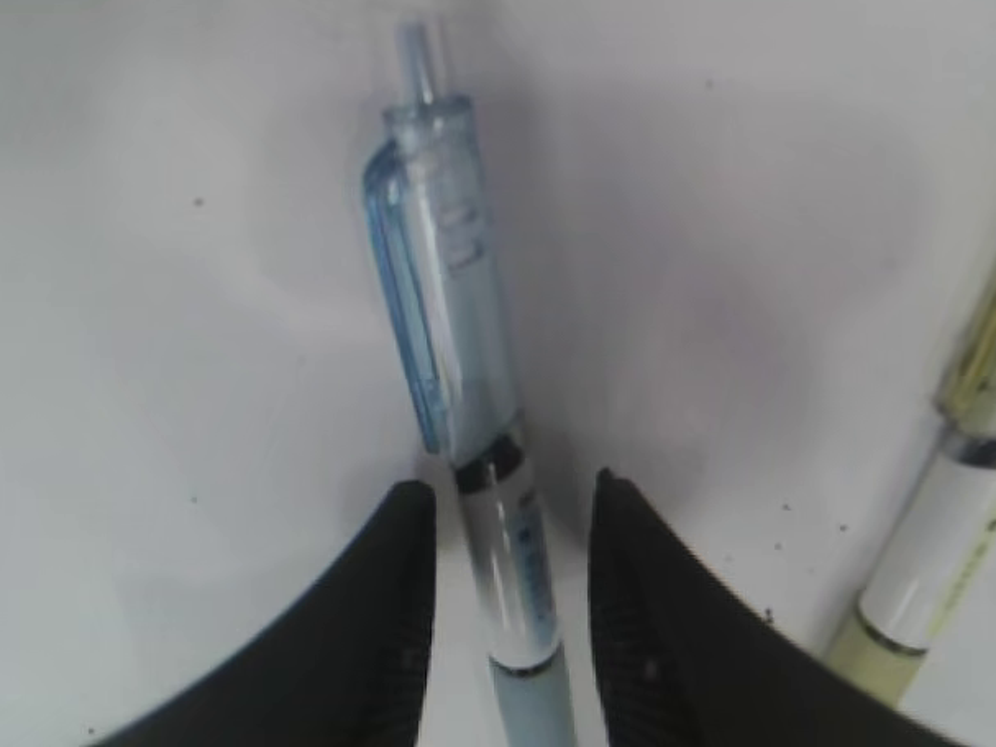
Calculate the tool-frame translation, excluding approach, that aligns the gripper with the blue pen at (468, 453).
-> left: 0.007 m / up: 0.016 m
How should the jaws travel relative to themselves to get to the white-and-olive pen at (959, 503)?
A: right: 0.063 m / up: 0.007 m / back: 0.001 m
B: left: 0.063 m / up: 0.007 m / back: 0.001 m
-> A: right: 0.063 m / up: 0.007 m / back: 0.001 m
